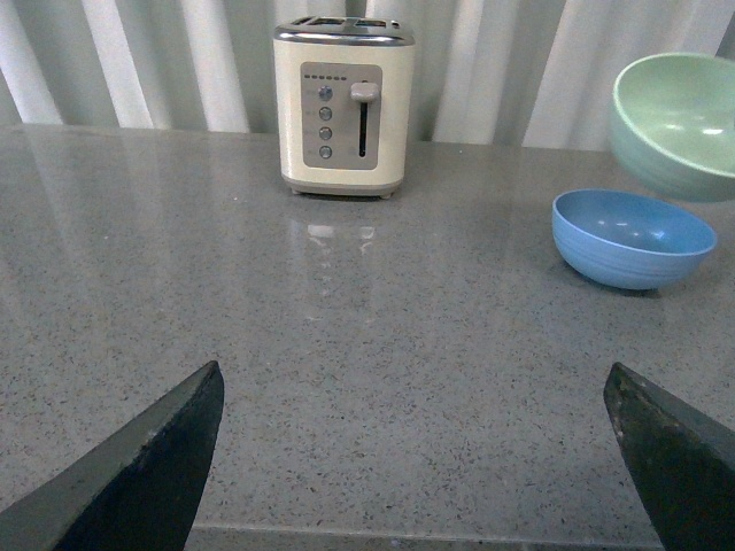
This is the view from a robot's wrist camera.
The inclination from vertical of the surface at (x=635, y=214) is 16 degrees.
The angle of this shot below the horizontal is 31 degrees.
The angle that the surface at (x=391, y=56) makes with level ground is 81 degrees.
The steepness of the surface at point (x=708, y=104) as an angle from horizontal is 78 degrees.
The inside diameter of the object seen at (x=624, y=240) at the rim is 12.7cm.
